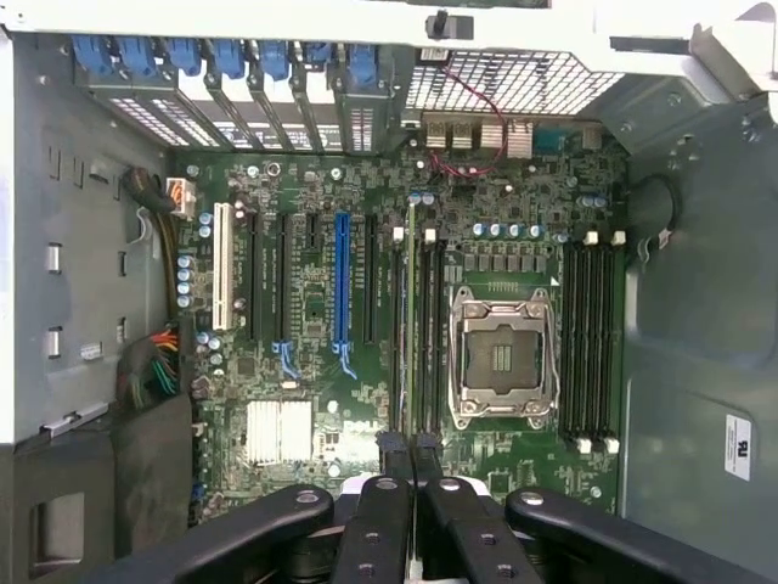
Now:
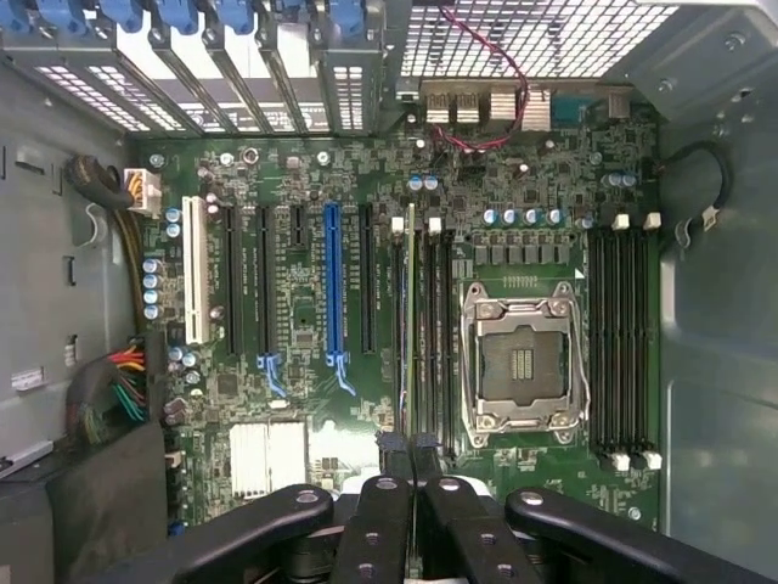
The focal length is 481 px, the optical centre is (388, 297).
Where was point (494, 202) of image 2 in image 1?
[482, 217]
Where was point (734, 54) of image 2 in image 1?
[674, 109]
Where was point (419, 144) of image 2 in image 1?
[420, 164]
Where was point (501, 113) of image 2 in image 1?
[490, 142]
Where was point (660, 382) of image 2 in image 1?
[622, 378]
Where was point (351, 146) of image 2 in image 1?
[361, 164]
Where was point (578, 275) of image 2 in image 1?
[553, 283]
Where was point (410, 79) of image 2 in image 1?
[413, 111]
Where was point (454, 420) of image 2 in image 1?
[441, 404]
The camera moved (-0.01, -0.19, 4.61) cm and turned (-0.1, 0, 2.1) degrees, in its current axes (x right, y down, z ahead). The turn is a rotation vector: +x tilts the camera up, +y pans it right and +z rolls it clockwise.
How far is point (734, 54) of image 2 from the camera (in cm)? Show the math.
Match in image 1: (674, 109)
Lens distortion: small
With the camera's turn undone = (674, 109) rotated by (0.1, 0, -2.1) degrees = (667, 98)
Parallax in x = 667 - 734 = -67 px
Pixels from centre = 667 - 388 = 279 px
Depth = (focal length × move right - pixels from centre × move ahead) / parallax = (481 × (-0.01) - 279 × 4.61) / (-67) = (-4.81 - 1286.19) / (-67) = -1291 / (-67) = 19.3 cm
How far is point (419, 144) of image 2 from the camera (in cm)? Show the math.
Match in image 1: (420, 164)
Lens distortion: small
With the camera's turn undone = (420, 164) rotated by (0.1, 0, -2.1) degrees = (415, 162)
Parallax in y = 162 - 144 = 18 px
Pixels from centre = 162 - 297 = -135 px
Depth = (focal length × move down - pixels from centre × move ahead) / parallax = (481 × (-0.19) - (-135) × 4.61) / 18 = (-91.39 - (-622.35)) / 18 = 530.96 / 18 = 29.5 cm
